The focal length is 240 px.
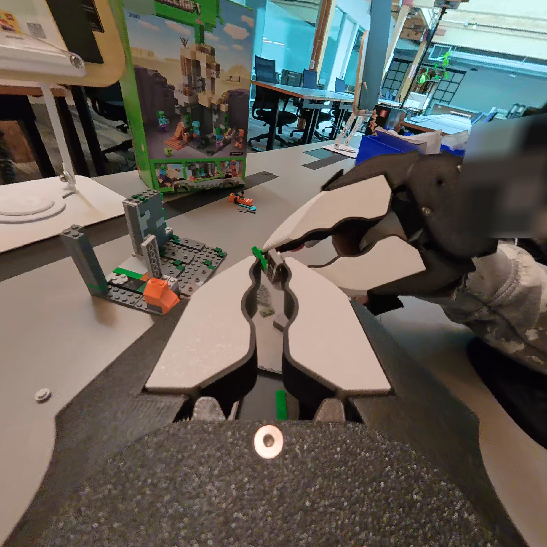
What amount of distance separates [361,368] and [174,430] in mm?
50

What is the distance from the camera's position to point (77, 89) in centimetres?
107.0

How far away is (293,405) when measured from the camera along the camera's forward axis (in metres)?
0.194

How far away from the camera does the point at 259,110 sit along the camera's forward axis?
3.241 metres

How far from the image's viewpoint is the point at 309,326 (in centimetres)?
8.2

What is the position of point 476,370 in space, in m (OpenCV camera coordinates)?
(0.220, 0.105, 0.256)

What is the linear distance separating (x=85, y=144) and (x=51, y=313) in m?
2.945

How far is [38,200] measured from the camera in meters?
0.332

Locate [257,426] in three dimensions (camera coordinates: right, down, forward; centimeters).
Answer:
(-0.3, 3.3, 5.1)

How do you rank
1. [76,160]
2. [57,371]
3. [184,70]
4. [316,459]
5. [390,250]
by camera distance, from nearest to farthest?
[316,459] < [390,250] < [57,371] < [184,70] < [76,160]

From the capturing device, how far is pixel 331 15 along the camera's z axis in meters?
4.151

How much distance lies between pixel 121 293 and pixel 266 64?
13.320 feet

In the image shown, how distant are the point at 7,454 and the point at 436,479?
9.02 inches

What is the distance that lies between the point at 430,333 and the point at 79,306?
1.260 ft

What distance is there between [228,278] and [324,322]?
46mm

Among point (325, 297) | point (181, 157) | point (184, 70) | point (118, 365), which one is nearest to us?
point (118, 365)

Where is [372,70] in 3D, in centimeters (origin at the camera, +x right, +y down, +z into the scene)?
(37.7, -77.3, 92.4)

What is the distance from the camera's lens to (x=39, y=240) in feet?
0.937

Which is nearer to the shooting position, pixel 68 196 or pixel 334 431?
pixel 334 431

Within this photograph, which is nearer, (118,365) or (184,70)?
(118,365)

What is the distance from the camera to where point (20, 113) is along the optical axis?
3.559 ft

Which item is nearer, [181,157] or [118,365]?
[118,365]

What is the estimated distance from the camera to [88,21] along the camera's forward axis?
11.49 inches
